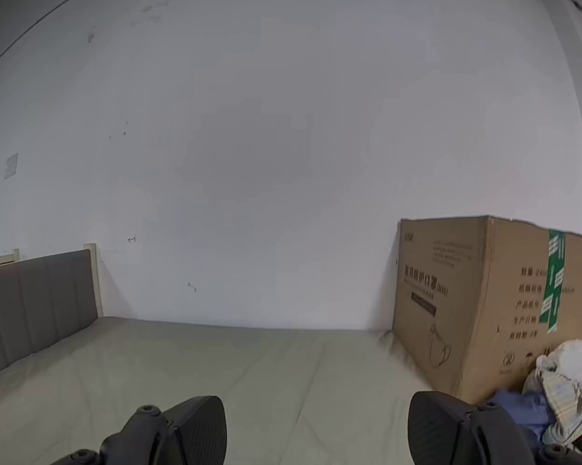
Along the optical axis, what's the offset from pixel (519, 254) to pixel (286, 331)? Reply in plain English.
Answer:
Relative to the camera, pixel (286, 331) is deeper than pixel (519, 254) by 23.9 inches.
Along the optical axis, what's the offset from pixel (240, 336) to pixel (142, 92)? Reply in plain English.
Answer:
Relative to the camera, pixel (142, 92) is deeper than pixel (240, 336) by 6.3 inches.
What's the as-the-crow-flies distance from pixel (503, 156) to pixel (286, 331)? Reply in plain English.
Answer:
From pixel (503, 156) to pixel (286, 331) it is 54.7 inches.
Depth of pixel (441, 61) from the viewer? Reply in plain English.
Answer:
From the lens, pixel (441, 61) is about 41.5 inches away.
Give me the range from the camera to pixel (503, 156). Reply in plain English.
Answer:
Pixel (503, 156) appears at a camera distance of 41.0 inches.
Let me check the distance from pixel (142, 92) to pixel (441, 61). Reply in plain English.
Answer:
Going straight from pixel (142, 92) to pixel (441, 61) covers 60.0 inches.
